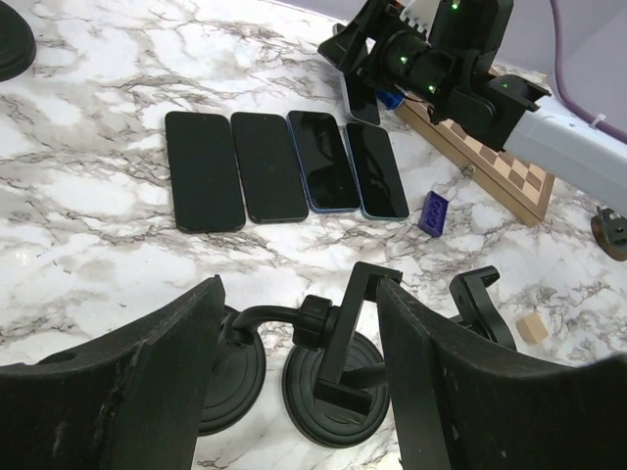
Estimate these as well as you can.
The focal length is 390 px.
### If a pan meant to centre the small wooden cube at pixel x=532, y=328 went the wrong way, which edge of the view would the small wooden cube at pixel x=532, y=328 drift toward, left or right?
right

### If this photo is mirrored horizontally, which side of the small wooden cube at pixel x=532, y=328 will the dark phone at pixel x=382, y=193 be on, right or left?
right

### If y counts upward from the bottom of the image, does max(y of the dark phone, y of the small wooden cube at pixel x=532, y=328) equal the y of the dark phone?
yes

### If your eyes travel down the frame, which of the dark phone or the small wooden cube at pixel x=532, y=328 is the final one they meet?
the small wooden cube

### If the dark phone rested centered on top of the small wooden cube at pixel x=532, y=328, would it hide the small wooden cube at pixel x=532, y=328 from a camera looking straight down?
yes

